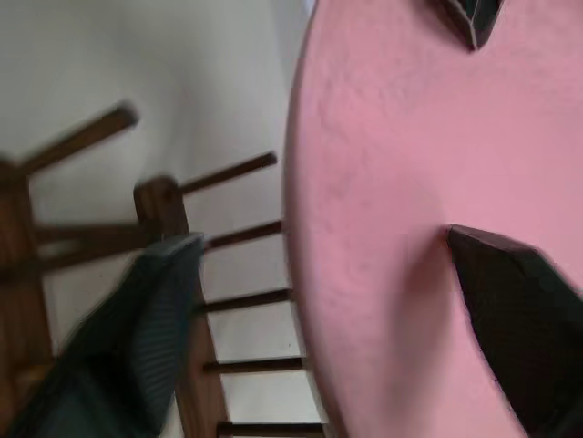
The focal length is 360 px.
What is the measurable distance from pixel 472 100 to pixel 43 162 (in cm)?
16.2

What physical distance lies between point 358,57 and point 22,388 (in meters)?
0.17

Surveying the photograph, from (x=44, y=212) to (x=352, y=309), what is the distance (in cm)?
15.4

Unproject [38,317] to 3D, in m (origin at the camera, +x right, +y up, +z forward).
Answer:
(-0.103, -0.041, 0.147)

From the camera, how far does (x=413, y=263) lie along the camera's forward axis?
10.2 cm

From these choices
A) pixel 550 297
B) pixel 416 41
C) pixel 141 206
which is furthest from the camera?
pixel 141 206

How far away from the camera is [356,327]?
0.09 m

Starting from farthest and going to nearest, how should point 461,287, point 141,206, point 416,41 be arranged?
1. point 141,206
2. point 416,41
3. point 461,287

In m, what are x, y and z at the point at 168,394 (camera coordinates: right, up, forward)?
(-0.024, -0.036, 0.073)

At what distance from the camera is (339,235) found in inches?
3.49

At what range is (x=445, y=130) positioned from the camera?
11.8 cm

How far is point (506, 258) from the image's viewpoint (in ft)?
0.24

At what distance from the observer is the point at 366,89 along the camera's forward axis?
10.1cm

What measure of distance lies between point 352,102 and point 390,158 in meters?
0.02

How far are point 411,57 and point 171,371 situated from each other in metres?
0.11

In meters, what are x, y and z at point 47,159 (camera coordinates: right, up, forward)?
(-0.091, 0.023, 0.136)

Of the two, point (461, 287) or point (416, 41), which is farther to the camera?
point (416, 41)

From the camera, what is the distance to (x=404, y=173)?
10.6cm

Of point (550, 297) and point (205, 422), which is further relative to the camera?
point (205, 422)

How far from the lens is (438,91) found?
11.9cm

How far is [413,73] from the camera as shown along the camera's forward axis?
11.4 cm

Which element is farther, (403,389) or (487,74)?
(487,74)

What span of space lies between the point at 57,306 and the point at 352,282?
14.6 centimetres
